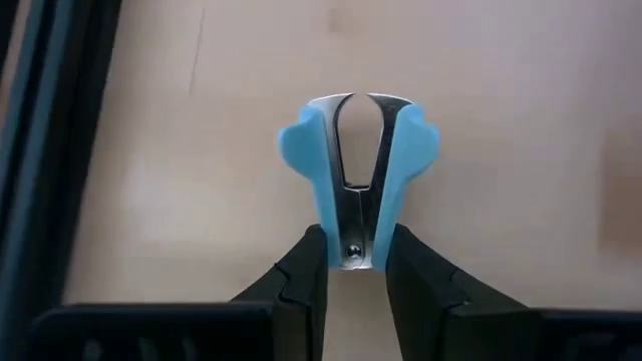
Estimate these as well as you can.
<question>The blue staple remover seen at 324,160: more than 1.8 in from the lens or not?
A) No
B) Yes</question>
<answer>B</answer>
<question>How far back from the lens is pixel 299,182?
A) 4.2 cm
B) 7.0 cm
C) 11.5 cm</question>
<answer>C</answer>
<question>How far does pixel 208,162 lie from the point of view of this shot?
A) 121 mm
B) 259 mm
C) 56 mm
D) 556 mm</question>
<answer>A</answer>
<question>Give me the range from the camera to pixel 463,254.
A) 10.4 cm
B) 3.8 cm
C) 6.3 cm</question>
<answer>A</answer>
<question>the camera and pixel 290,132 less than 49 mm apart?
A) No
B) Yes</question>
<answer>A</answer>
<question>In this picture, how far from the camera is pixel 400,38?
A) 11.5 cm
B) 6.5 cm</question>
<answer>A</answer>
